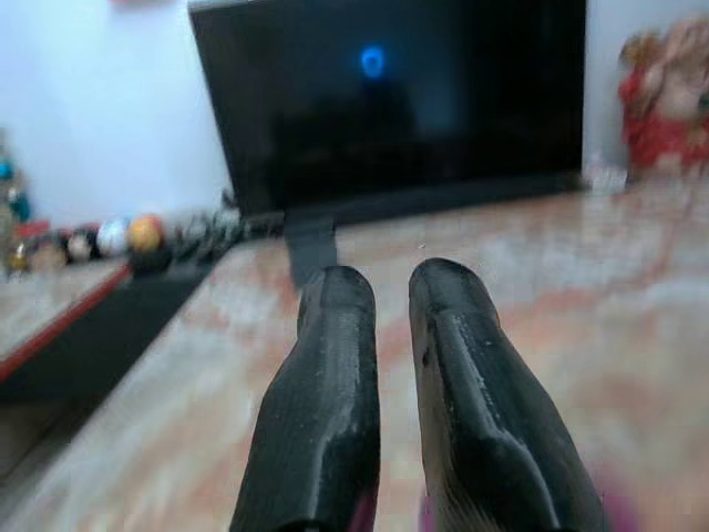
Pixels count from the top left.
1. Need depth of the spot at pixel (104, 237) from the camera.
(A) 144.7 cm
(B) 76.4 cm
A
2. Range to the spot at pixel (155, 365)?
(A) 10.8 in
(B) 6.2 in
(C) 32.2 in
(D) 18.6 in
D
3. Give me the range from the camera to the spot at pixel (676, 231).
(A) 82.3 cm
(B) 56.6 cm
B
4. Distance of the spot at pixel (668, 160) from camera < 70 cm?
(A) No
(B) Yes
A
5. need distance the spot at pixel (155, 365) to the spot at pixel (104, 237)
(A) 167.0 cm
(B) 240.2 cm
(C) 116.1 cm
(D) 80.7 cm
C
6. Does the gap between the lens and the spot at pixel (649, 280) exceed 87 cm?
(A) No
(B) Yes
A
